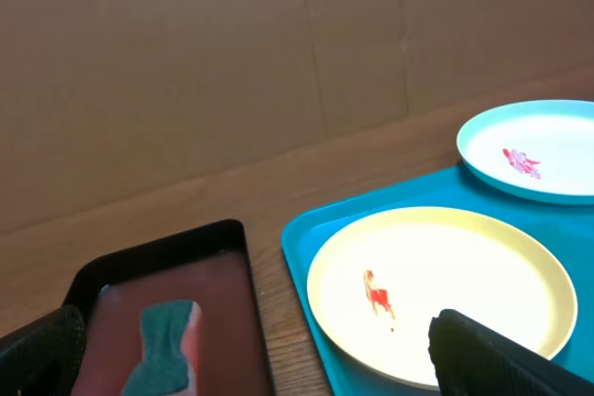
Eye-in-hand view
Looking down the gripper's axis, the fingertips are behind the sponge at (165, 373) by 11cm.
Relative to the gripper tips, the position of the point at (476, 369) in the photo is lower.
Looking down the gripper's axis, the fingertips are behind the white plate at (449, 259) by 19cm.
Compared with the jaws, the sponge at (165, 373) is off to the left.
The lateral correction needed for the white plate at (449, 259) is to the right.
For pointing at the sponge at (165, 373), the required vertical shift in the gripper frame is down.
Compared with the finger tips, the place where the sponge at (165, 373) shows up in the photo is lower.
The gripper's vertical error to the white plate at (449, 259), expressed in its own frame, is 11cm down.
